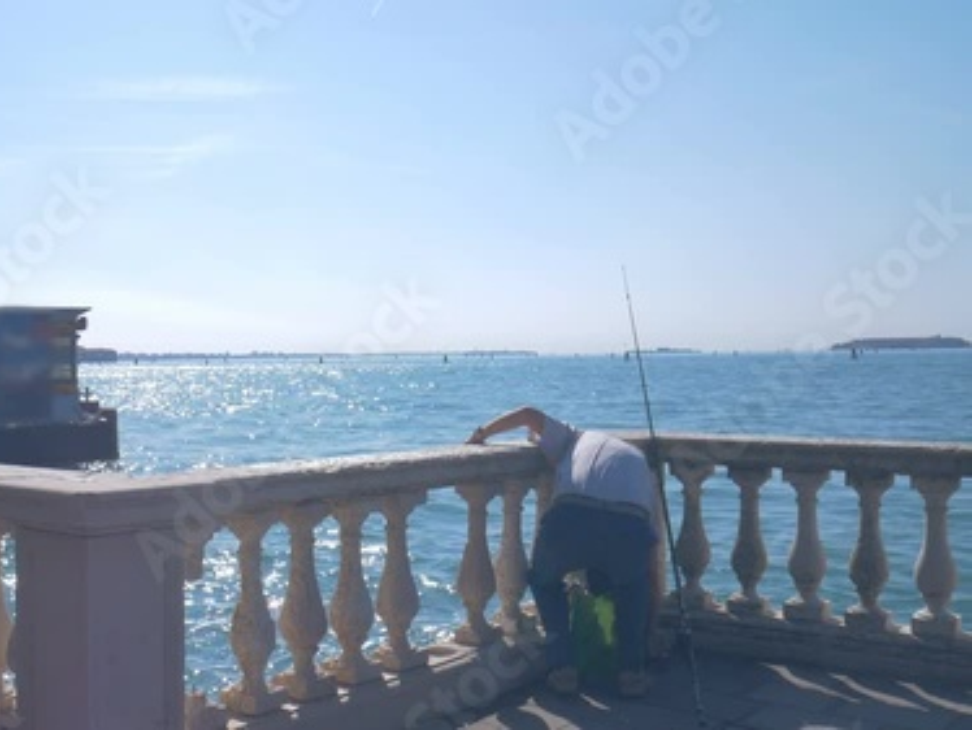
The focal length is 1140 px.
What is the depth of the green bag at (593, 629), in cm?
486.3
